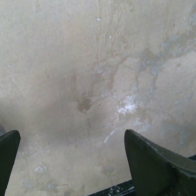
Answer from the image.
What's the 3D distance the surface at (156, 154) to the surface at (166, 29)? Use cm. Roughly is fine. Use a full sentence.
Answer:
The straight-line distance between the surface at (156, 154) and the surface at (166, 29) is 14 centimetres.
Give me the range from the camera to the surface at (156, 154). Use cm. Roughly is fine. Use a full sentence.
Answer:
The camera sees the surface at (156, 154) at a depth of 9 centimetres.
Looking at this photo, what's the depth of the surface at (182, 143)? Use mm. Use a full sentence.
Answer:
The range from the camera to the surface at (182, 143) is 211 millimetres.
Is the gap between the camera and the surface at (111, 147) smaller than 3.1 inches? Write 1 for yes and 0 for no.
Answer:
0
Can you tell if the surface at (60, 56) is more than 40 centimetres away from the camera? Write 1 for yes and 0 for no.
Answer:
0
